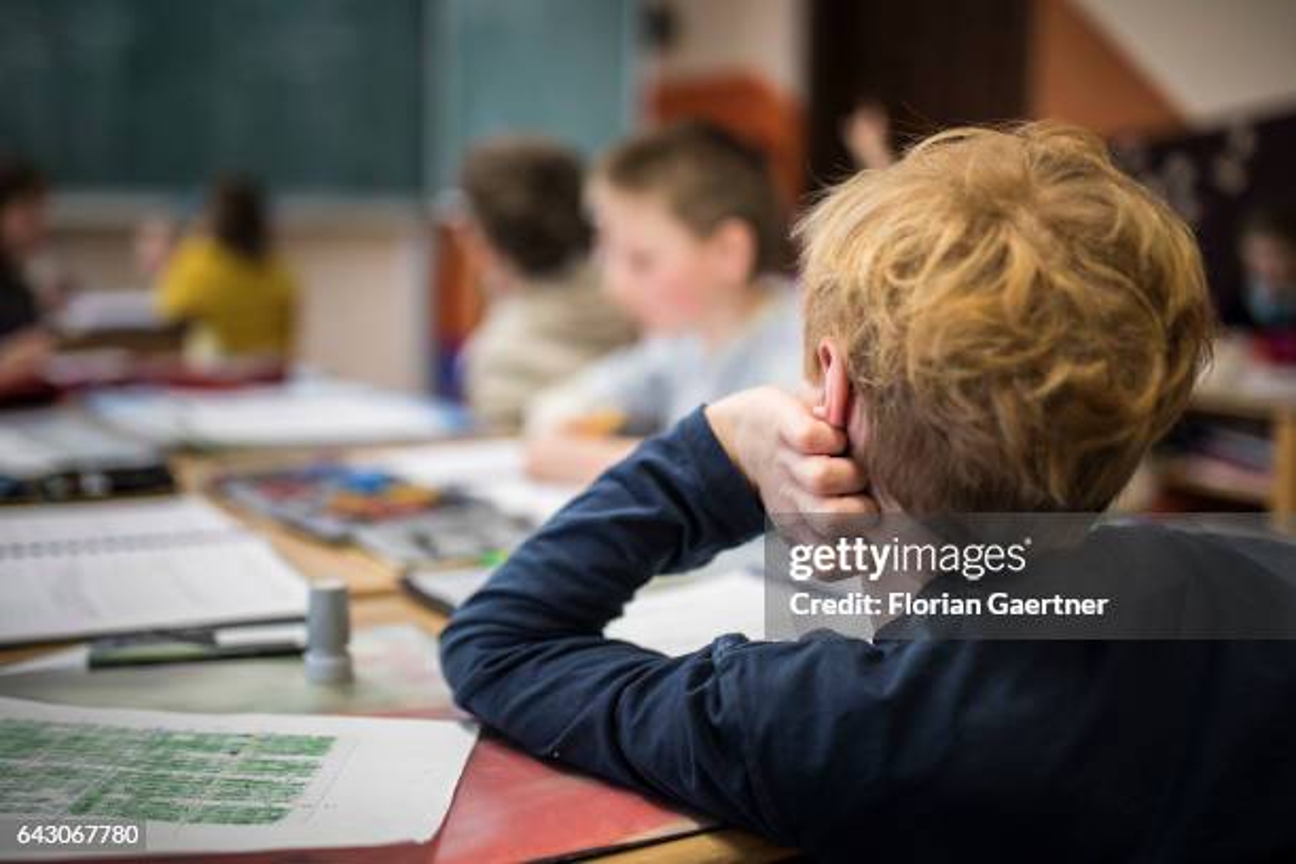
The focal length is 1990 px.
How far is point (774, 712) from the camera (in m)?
0.925
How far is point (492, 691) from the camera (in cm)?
102.6
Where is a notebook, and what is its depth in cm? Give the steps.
Location: (276, 414)
Opposite edges: (94, 409), (462, 418)
Size in the image = sqrt((462 - 94)^2 + (418 - 409)^2) = 368 px
Physical size ≈ 37.3 cm
Distance from the camera = focal length * physical size / size in the image = 1990 * 37.3 / 368 = 201.7 cm
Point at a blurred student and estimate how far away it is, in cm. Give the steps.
Location: (676, 297)
Opposite edges: (587, 479), (735, 140)
Size in the image = sqrt((735 - 587)^2 + (479 - 140)^2) = 370 px
Physical size ≈ 31.9 cm
Distance from the camera = focal length * physical size / size in the image = 1990 * 31.9 / 370 = 171.6 cm
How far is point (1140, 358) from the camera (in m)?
0.891
